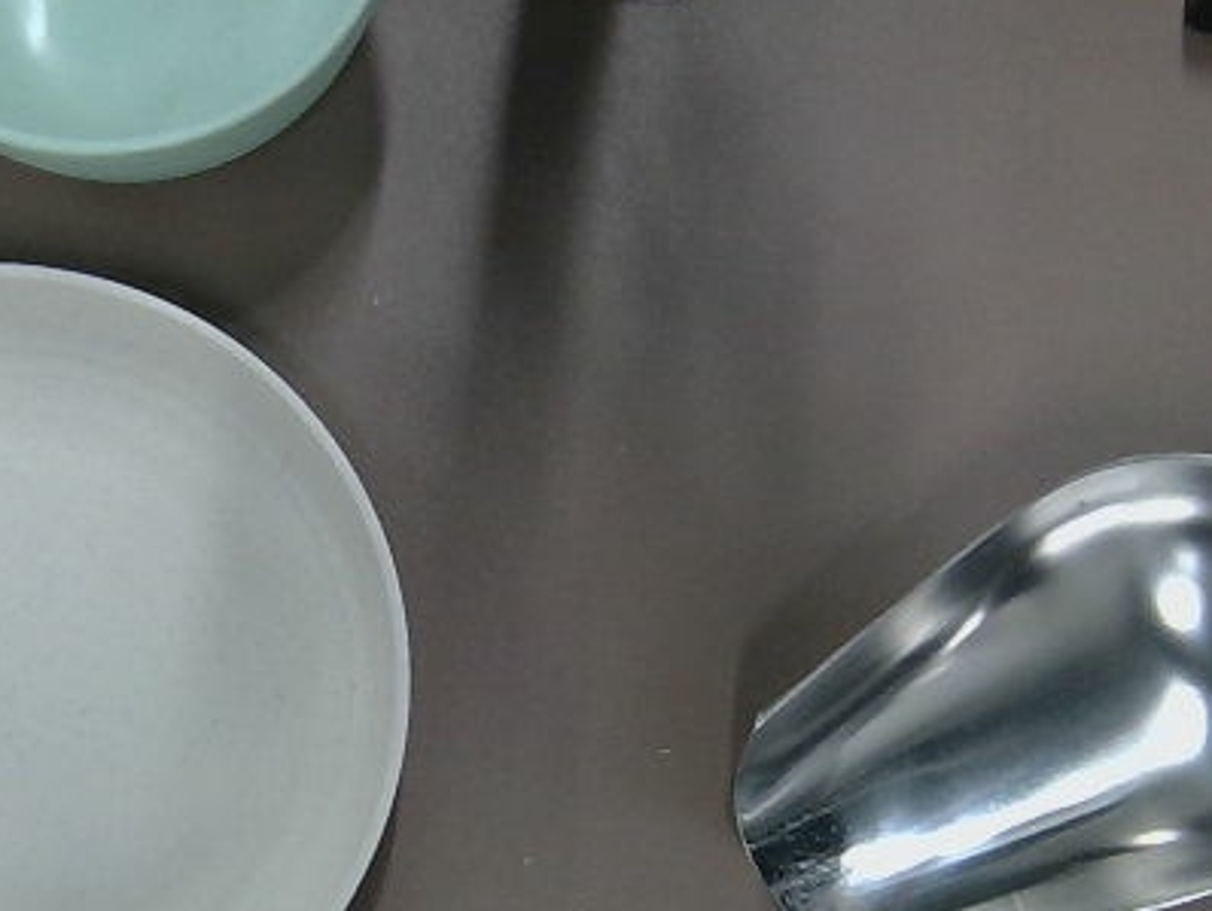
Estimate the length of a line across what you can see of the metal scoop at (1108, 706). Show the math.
True span ≈ 9.7 cm
Opposite edges: (1046, 497), (1167, 903)
Span in the image = sqrt((1167 - 1046)^2 + (903 - 497)^2) = 424 px
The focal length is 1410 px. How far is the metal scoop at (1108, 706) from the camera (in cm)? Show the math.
Distance from the camera = focal length * true span / span in the image = 1410 * 9.7 / 424 = 32.3 cm
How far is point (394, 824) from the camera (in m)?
0.35
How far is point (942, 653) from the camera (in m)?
0.33
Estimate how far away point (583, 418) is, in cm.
35.8
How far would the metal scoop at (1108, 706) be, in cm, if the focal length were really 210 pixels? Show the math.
Distance from the camera = focal length * true span / span in the image = 210 * 9.7 / 424 = 4.8 cm
